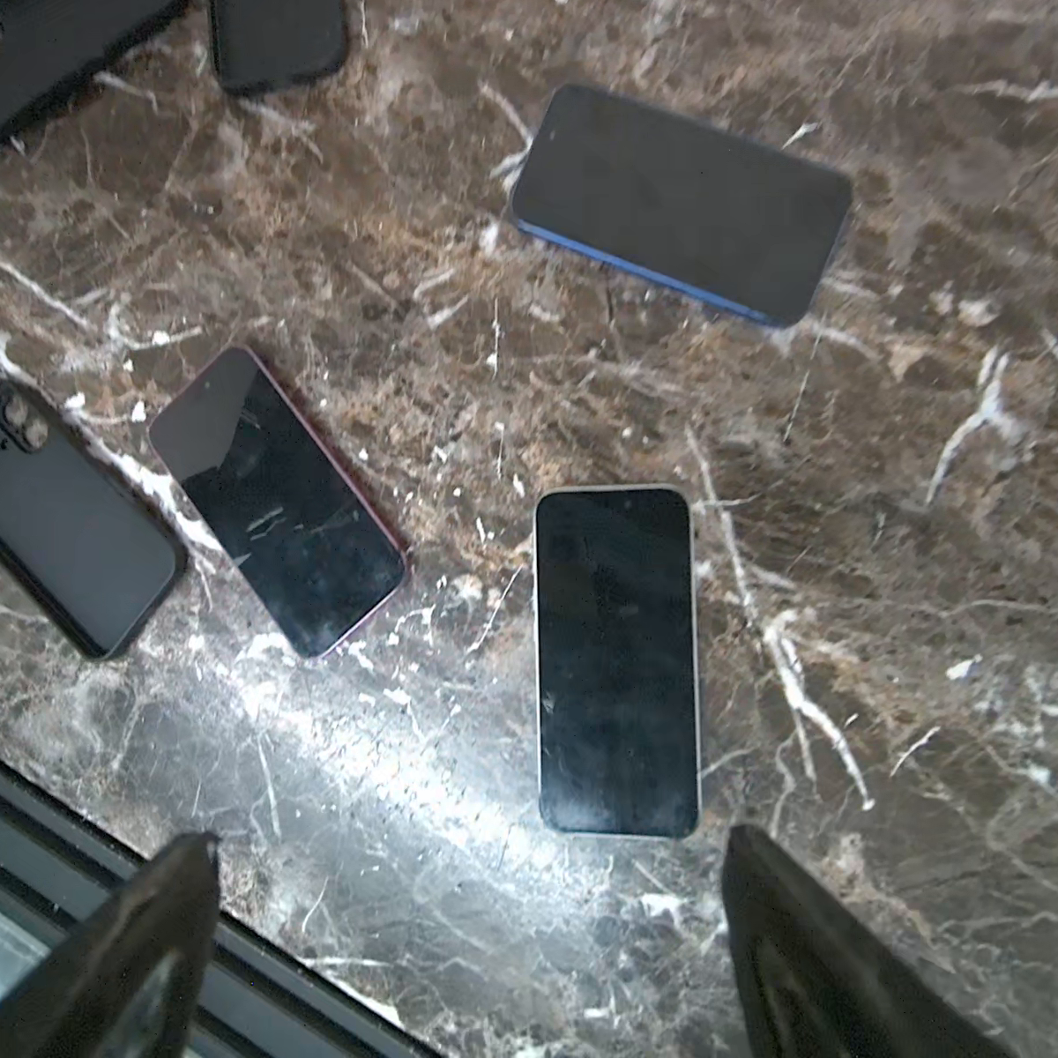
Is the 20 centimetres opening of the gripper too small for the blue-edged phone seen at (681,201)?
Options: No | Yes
No
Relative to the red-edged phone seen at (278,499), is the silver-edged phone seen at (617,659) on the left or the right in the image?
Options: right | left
right
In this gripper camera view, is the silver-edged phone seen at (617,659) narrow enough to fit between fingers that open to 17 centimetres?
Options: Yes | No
Yes
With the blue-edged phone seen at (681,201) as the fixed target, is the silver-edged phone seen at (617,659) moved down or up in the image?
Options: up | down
up
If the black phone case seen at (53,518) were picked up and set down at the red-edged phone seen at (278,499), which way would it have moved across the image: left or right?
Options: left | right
right
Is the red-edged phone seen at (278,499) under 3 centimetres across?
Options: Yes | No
No
